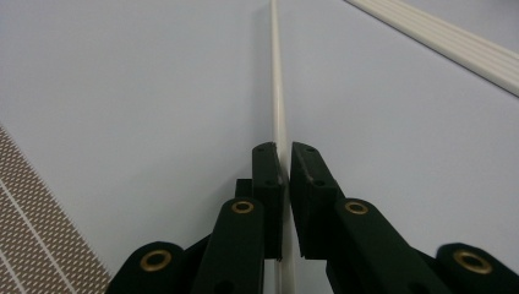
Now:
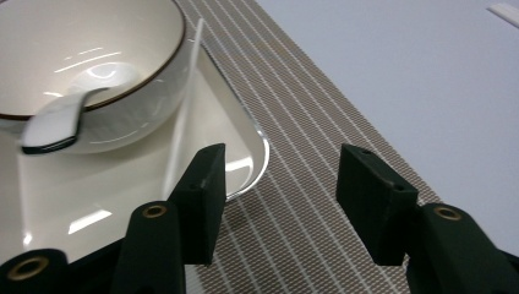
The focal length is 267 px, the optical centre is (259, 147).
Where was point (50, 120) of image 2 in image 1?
out of view
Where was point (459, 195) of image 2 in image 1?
out of view
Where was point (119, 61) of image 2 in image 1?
out of view
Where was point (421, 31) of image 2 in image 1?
[224, 42]
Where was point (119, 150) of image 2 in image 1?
out of view
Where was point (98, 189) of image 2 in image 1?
out of view
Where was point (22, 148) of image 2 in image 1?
moved
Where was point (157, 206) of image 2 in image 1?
on the gripper
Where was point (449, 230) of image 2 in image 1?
on the gripper
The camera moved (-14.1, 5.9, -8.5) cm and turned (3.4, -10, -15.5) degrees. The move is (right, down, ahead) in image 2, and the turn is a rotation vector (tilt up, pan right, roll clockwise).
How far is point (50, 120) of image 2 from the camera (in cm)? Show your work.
Match in image 1: out of view, so can't triangulate
Depth ≈ 9.2 cm
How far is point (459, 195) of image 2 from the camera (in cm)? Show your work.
Match in image 1: out of view, so can't triangulate
Depth ≈ 17.4 cm
